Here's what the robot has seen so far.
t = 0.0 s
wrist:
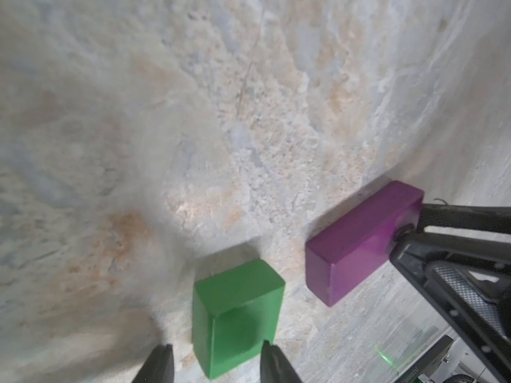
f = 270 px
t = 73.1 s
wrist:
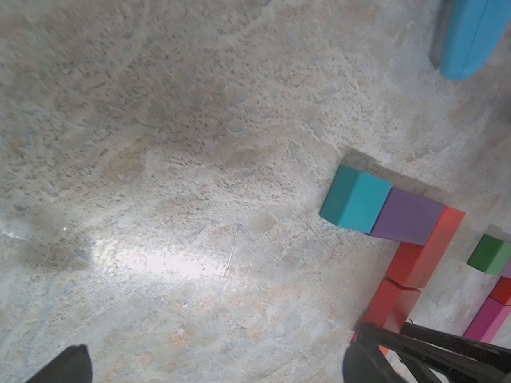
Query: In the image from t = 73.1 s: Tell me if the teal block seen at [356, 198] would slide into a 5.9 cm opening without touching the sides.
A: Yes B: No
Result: A: Yes
